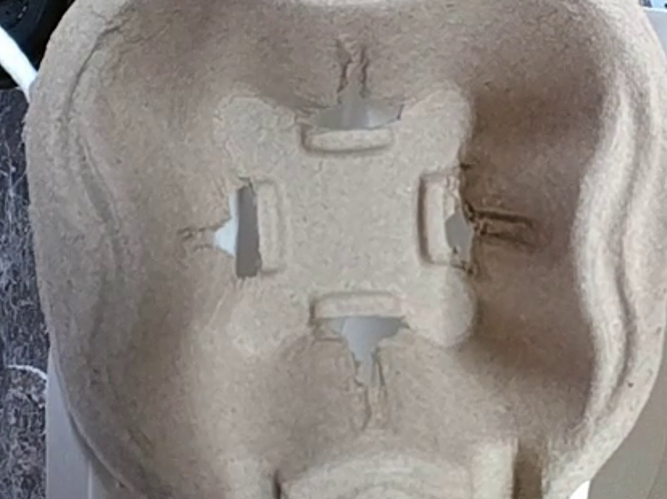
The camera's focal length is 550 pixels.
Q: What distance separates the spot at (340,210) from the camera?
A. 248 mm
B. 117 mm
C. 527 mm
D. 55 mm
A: B. 117 mm
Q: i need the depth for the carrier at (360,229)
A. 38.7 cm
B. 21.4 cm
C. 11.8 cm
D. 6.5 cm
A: C. 11.8 cm
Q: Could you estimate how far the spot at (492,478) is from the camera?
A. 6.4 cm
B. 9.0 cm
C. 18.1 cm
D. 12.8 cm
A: B. 9.0 cm
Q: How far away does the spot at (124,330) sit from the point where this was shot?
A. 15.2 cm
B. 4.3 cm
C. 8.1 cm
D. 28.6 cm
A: C. 8.1 cm
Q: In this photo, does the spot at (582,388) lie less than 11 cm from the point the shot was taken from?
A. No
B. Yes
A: B. Yes
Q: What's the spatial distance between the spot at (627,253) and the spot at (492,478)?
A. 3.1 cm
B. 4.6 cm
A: B. 4.6 cm
